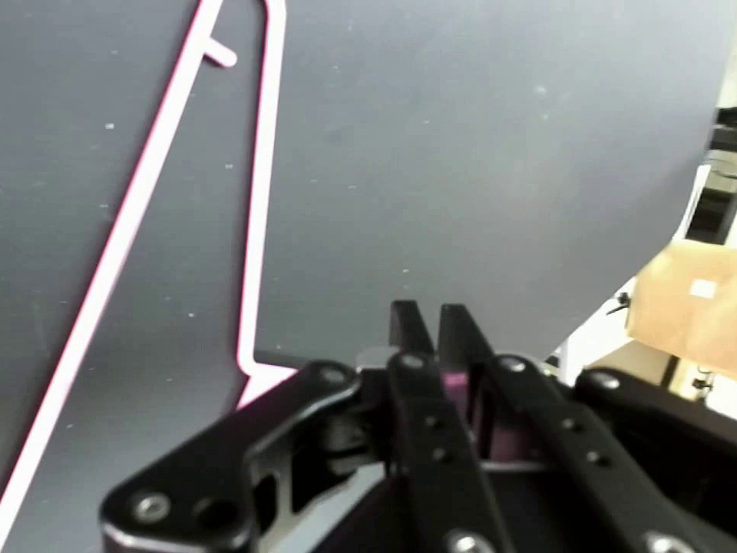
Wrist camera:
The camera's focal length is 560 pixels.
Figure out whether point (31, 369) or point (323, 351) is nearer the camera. Looks like point (31, 369).
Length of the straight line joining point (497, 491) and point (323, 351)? Roughly 25.4 centimeters in a straight line.
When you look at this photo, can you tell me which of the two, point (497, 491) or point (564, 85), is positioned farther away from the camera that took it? I think point (564, 85).
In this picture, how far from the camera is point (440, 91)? Close to 33.8 centimeters.
